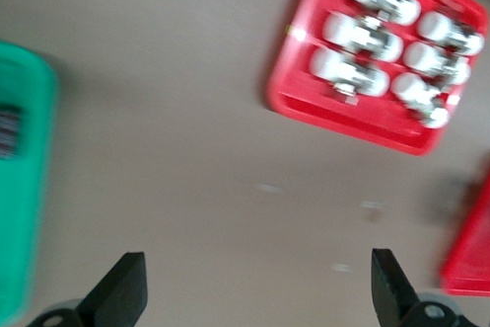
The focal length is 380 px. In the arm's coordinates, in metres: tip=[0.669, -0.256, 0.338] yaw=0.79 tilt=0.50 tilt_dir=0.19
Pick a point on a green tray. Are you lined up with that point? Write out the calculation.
Green tray: at (4, 188)
Going straight down, the gripper lands at: (158, 74)
Offset right in the image ≈ -0.182 m
Offset up in the image ≈ -0.107 m
Image right, in the arm's axes = (cos(yaw), sin(yaw)) = (cos(0.79), sin(0.79)) = (0.704, 0.710)
Image up, in the arm's axes = (-sin(yaw), cos(yaw)) = (-0.710, 0.704)
Move = offset right × image right + offset up × image up = -0.182 × (0.704, 0.710) + (-0.107) × (-0.710, 0.704) = (-0.052, -0.205) m
Target = tip + move = (0.669, -0.256) + (-0.052, -0.205) = (0.617, -0.461) m
Distance to move = √((-0.052)² + (-0.205)²) = 0.211 m
Lined up (within 0.02 m)? 0.211 ≥ 0.02, so no
